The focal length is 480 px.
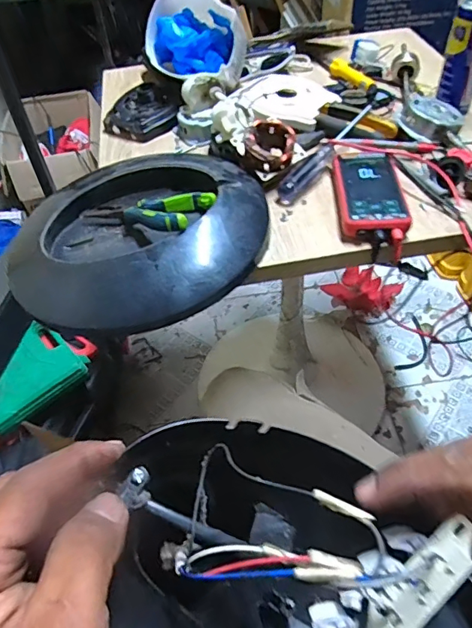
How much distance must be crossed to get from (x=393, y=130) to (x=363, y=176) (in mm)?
121

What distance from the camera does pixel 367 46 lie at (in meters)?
0.80

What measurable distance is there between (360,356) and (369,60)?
0.76m

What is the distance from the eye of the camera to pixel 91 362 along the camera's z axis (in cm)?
107.3

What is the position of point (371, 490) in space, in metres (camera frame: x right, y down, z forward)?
(0.064, 0.083, 0.225)

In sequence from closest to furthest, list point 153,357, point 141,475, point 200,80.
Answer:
point 141,475, point 200,80, point 153,357

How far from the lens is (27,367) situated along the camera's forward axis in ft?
3.29

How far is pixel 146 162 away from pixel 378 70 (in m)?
0.45

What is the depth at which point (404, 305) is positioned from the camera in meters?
1.42

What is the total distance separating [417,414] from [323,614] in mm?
1065

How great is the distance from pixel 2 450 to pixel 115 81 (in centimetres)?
76.9

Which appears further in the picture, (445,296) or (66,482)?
(445,296)

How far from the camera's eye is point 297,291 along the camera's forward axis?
101.3 centimetres

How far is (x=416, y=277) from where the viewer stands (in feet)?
4.90

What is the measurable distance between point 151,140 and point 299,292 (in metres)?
0.45

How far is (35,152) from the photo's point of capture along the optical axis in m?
0.87

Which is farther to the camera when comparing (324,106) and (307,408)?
(324,106)

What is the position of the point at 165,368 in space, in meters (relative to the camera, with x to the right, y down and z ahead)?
(-0.198, 0.154, 1.345)

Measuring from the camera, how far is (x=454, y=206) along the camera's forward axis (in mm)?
558

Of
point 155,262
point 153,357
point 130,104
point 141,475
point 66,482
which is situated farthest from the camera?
point 153,357

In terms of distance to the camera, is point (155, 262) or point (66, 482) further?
point (155, 262)

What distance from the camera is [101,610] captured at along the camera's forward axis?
177 millimetres

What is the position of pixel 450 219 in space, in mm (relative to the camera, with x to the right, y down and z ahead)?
(249, -111, 558)
